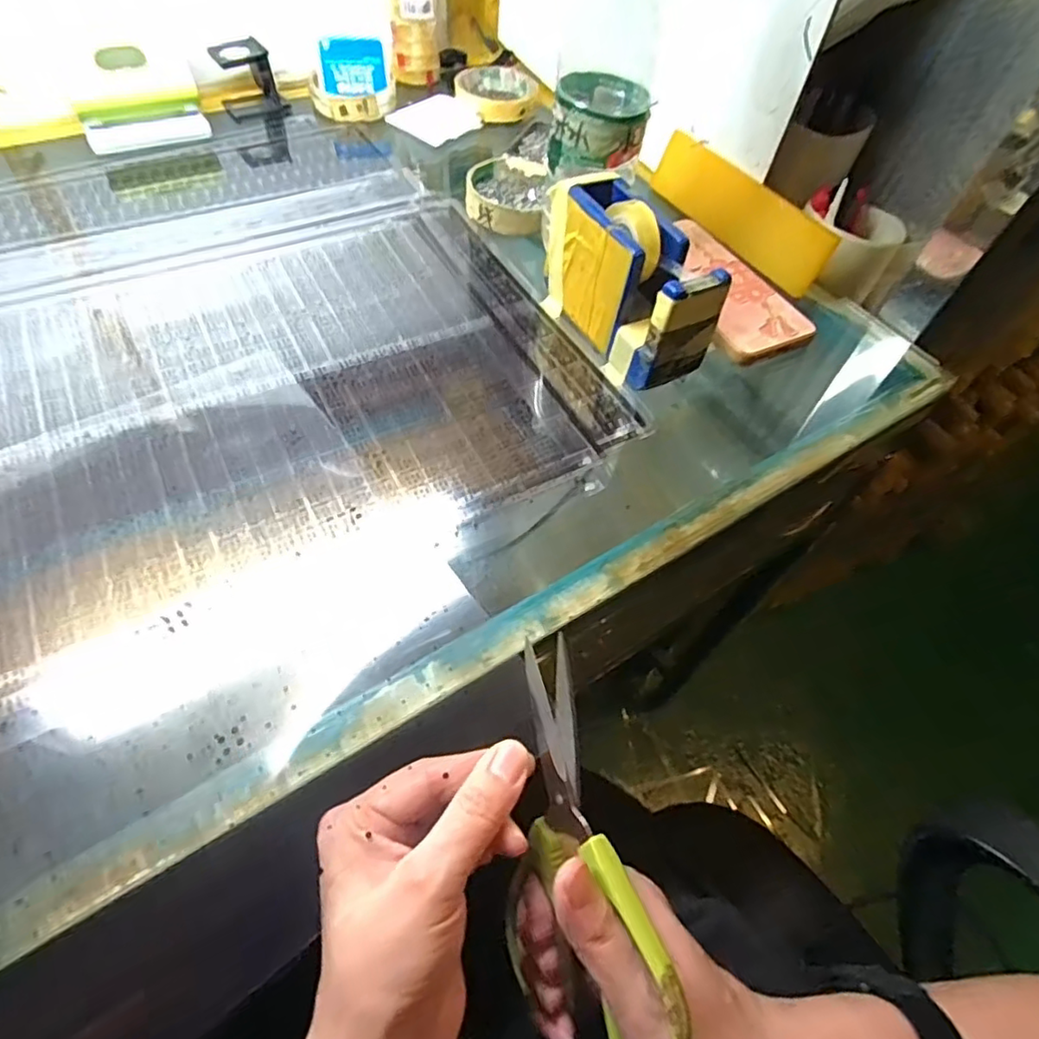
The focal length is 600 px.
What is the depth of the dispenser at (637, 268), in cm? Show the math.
Endpoints: (549, 196), (712, 341)
Actual size ≈ 14.4 cm
Size in pixels = √((712 - 549)² + (341 - 196)²) = 218 px
Depth = focal length · actual size / size in pixels = 600 · 14.4 / 218 = 39.6 cm
